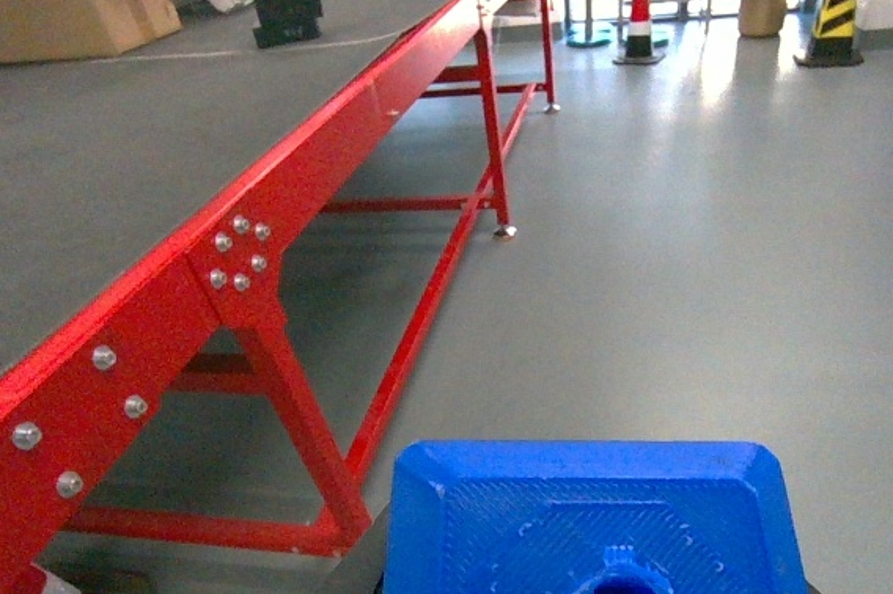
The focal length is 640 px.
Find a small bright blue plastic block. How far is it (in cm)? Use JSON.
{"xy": [602, 585], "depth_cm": 6.1}
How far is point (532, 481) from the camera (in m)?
0.066
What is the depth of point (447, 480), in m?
0.070
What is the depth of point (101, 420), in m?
0.511
